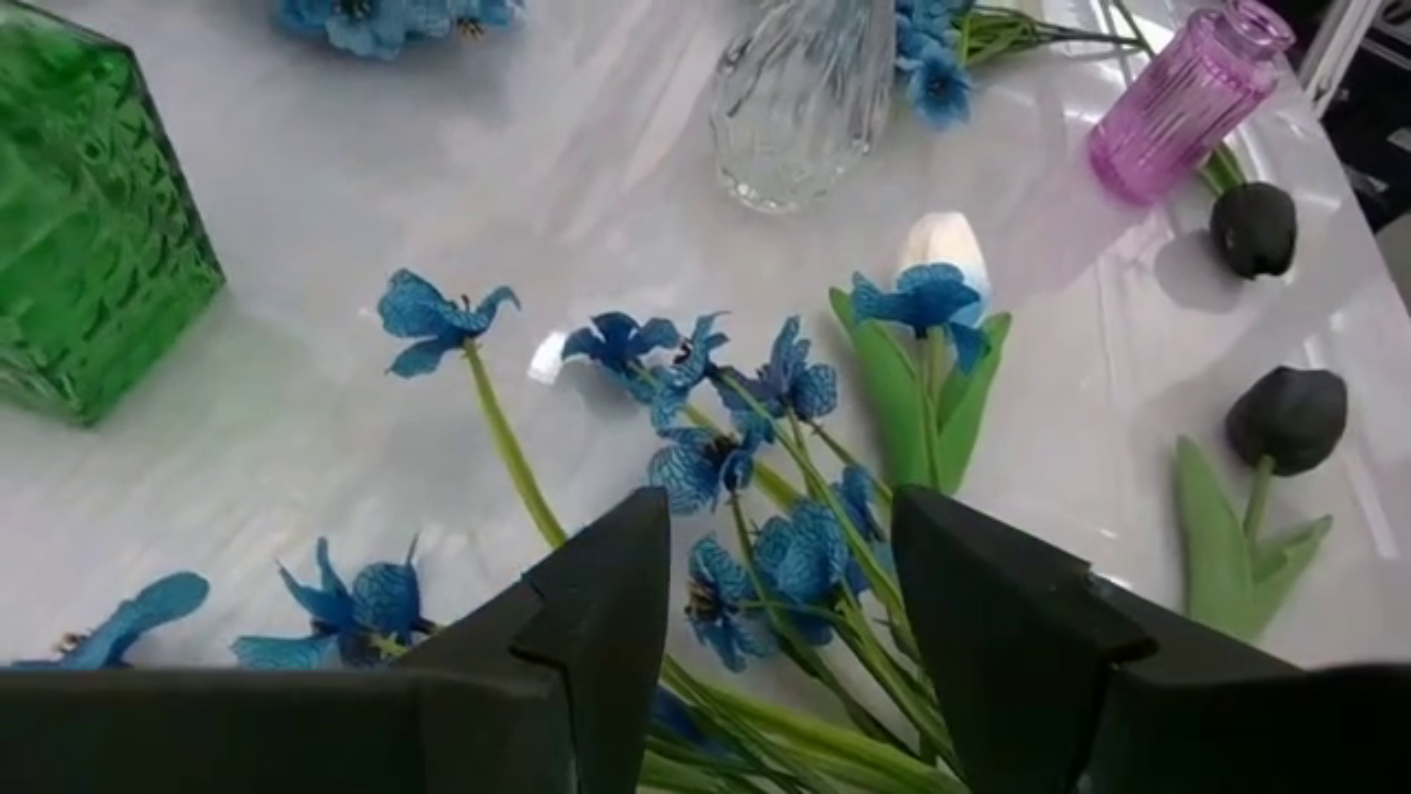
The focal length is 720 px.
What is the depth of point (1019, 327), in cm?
28.2
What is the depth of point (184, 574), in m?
0.16
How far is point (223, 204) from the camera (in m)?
0.21
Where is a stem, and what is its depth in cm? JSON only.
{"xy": [472, 351], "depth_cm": 16.2}
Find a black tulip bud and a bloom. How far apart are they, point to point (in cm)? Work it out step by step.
Black tulip bud: pixel (1286, 422), depth ≈ 25.7 cm
Bloom: pixel (437, 320), depth ≈ 15.3 cm
Gap in the image plane ≈ 26.9 cm
Depth gap = 25.7 - 15.3 = 10.4 cm
Distance = √(gap in the image plane² + depth gap²) = √(26.9² + 10.4²) = 28.8 cm
